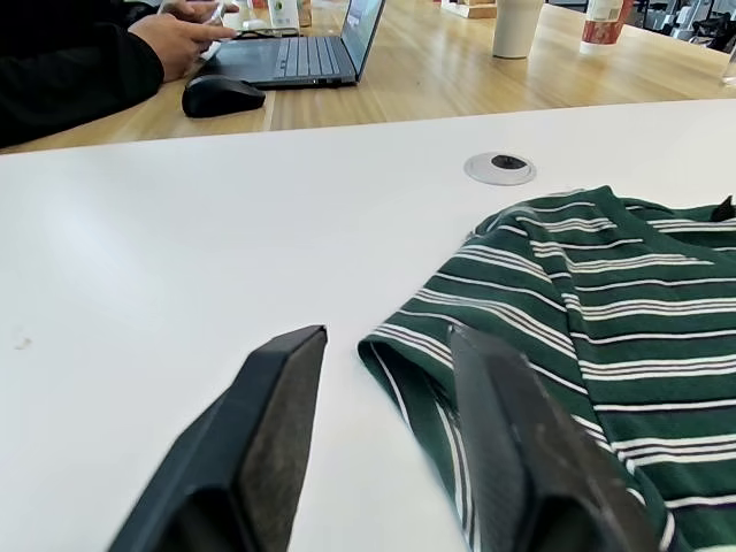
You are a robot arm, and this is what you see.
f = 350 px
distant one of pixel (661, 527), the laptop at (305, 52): The laptop at (305, 52).
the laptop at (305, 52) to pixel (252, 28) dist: 28.2 cm.
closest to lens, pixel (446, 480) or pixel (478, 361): Pixel (478, 361).
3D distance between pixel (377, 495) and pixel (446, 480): 2.6 cm.
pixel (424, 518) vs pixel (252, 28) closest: Pixel (424, 518).
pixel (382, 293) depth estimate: 19.7 cm.
